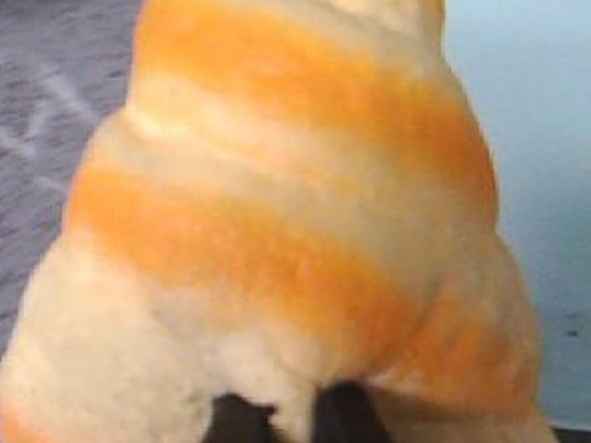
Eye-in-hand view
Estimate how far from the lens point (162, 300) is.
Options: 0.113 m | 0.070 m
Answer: 0.113 m
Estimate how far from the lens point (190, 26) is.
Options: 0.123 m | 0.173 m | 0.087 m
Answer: 0.123 m
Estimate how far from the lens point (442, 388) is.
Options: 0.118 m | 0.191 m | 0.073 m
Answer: 0.118 m
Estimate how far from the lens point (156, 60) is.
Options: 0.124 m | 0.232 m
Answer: 0.124 m
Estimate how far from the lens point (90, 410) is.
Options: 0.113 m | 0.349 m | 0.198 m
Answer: 0.113 m
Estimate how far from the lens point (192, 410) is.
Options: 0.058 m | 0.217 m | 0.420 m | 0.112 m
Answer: 0.112 m
